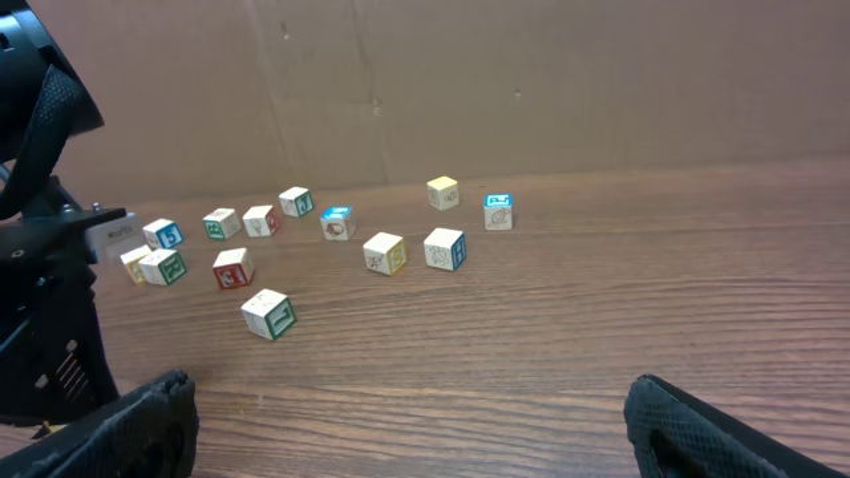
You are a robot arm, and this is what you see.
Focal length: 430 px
camera-relative depth of the hammer-print cube located at 164,234 versus the pale hammer-printed wooden cube located at 267,311: closer or farther?
A) closer B) farther
B) farther
Looking at the gripper camera image, is the pale hammer-printed wooden cube located at 267,311 wider than 9cm?
A) Yes B) No
B) No
For reaching the pale hammer-printed wooden cube located at 267,311, does the hammer-print cube located at 164,234 go up or down in the picture?
A) down B) up
A) down
Should the hammer-print cube located at 164,234 be moved right or left so that it lands in the horizontal middle of the photo?
A) left B) right
B) right
